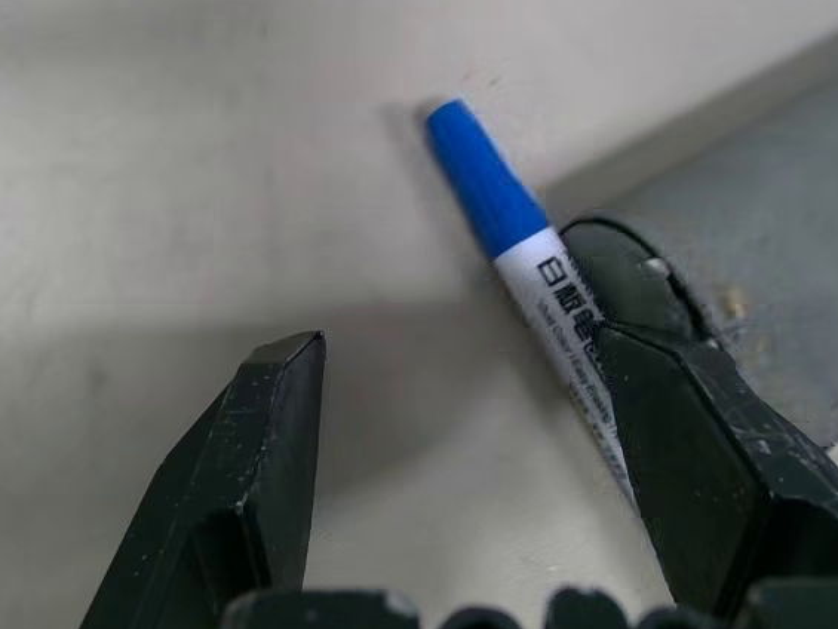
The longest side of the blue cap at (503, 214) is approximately 3.2 centimetres.
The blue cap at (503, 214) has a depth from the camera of 11.5 centimetres.
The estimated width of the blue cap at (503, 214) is 1.1 centimetres.
